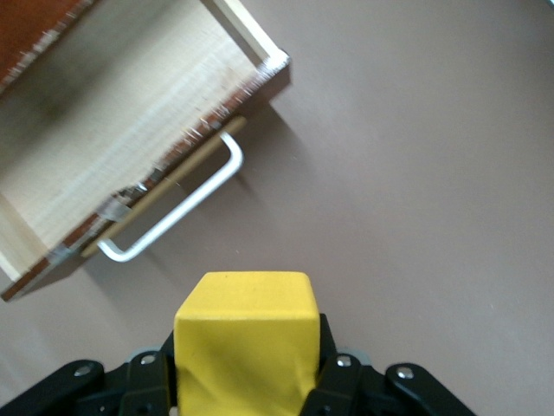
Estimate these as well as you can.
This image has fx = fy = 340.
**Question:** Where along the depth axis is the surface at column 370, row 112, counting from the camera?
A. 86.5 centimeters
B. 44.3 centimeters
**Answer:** B

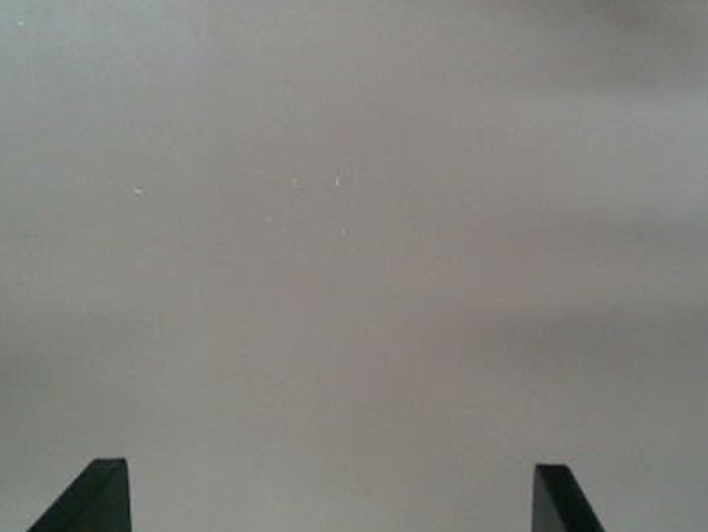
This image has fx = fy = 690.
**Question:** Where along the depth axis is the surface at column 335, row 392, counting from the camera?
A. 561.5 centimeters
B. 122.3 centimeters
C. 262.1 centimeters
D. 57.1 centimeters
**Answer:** D

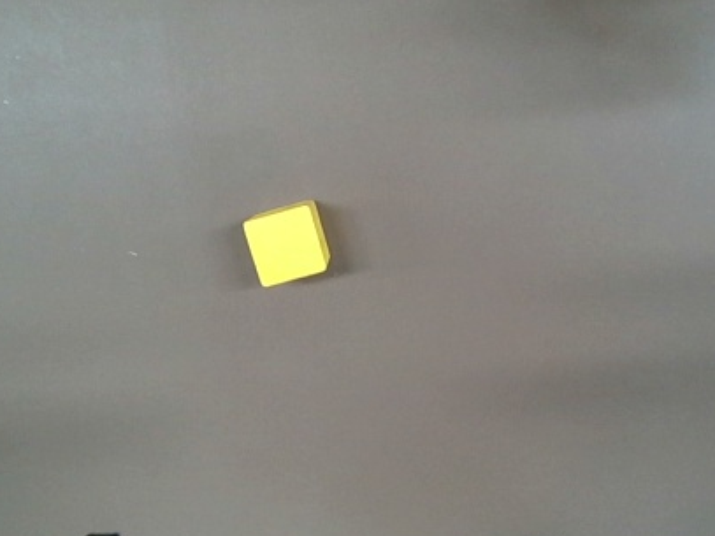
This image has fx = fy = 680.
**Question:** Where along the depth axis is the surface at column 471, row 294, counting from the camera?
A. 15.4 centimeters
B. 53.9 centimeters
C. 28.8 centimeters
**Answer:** B

